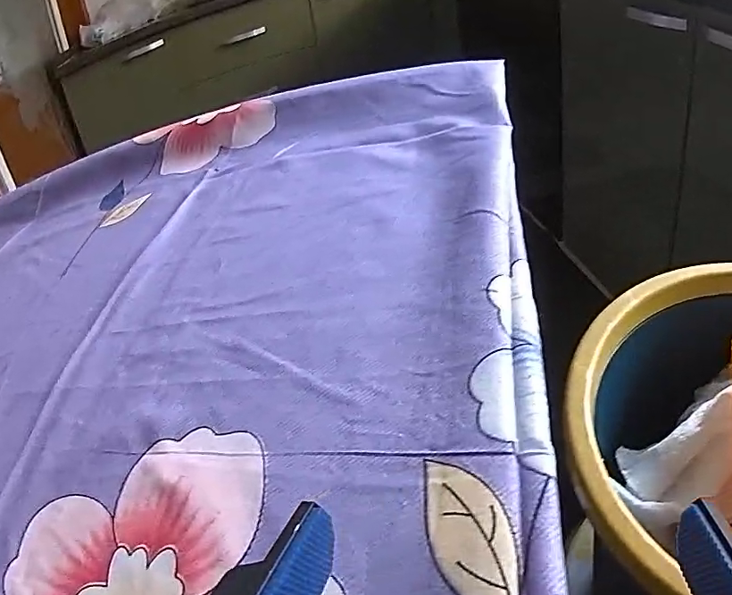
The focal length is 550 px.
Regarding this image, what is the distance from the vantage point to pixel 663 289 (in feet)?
0.90

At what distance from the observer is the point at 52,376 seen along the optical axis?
27.1 centimetres

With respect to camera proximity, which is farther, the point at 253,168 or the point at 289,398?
the point at 253,168

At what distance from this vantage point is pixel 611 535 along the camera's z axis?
7.05 inches

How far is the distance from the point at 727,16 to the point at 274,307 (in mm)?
676

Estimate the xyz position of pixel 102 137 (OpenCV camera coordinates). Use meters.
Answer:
(-0.960, -0.581, 1.742)

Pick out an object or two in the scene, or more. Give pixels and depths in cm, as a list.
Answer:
- purple floral tablecloth (290, 283): 27.4 cm

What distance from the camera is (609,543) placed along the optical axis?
0.588 ft

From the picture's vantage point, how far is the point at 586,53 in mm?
917

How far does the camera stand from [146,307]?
11.53 inches

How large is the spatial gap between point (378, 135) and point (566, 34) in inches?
30.92

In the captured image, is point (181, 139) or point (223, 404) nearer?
point (223, 404)

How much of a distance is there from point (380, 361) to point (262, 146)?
0.28m

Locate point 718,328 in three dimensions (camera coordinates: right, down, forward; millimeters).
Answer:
(212, 14, 284)

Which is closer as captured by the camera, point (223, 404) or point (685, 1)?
point (223, 404)

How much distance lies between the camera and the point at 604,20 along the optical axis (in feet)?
2.68

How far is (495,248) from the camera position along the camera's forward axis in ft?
0.81

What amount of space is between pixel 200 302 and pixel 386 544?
0.570 feet
